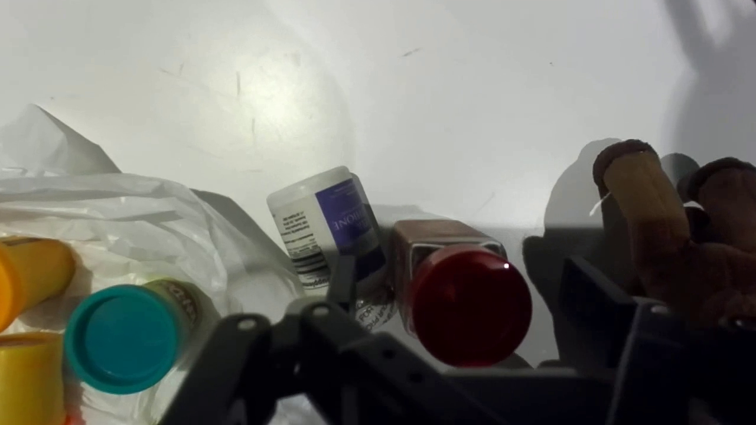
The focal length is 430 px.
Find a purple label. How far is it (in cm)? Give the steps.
Location: (339, 201)
Edge pixels: (333, 186), (355, 239)
Size in pixels = sqrt((355 - 333)**2 + (239 - 186)**2) = 57 px
True size ~ 2.9 cm
Depth = focal length * true size / size in pixels = 430 * 2.9 / 57 = 21.9 cm
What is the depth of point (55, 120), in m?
0.242
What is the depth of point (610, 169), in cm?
24.0
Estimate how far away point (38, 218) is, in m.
0.221
